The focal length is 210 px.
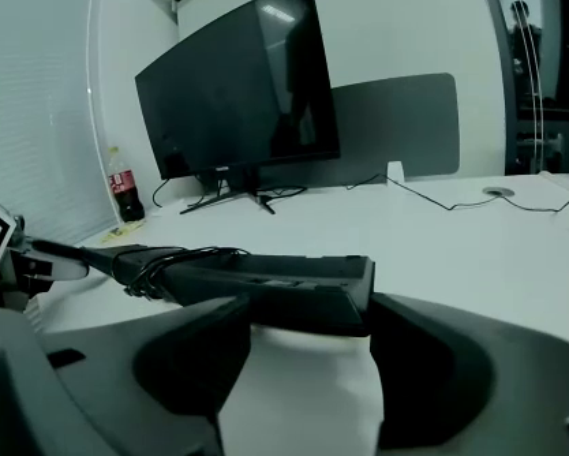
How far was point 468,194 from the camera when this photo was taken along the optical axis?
31.7cm

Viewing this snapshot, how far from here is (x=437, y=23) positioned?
34.8 cm

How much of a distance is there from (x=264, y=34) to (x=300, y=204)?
371 millimetres

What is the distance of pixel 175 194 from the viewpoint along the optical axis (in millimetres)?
900

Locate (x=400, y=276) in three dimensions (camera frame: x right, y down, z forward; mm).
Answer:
(119, 53, 196)

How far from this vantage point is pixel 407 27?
1.299ft

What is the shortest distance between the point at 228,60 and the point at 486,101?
0.761m

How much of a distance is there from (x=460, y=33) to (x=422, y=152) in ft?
1.547

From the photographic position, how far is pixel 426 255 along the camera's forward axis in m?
0.210

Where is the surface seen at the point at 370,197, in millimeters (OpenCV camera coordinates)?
(186, -64, 420)

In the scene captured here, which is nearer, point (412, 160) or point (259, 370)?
point (259, 370)

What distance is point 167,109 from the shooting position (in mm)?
509

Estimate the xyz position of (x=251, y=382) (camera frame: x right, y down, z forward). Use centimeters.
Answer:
(-2.6, 11.5, 13.9)

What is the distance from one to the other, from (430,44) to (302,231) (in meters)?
0.698

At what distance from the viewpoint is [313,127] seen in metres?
0.372

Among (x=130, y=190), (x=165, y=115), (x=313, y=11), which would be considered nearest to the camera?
(x=313, y=11)

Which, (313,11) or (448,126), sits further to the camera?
(448,126)

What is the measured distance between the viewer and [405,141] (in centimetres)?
40.3

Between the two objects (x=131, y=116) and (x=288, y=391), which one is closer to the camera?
(x=288, y=391)

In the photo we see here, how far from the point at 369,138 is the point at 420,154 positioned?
13.1 centimetres

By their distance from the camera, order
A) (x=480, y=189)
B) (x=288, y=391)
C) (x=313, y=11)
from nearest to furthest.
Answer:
(x=288, y=391)
(x=313, y=11)
(x=480, y=189)

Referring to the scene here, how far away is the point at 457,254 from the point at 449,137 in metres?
0.334

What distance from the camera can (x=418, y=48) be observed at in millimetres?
415
